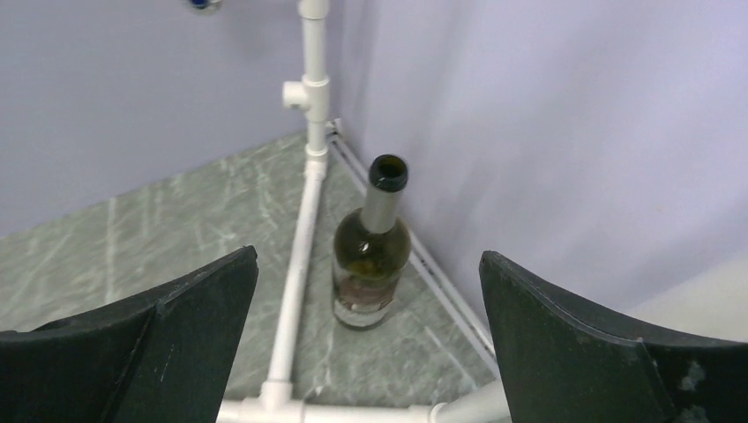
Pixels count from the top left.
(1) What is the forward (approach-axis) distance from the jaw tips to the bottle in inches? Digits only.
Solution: 4.4
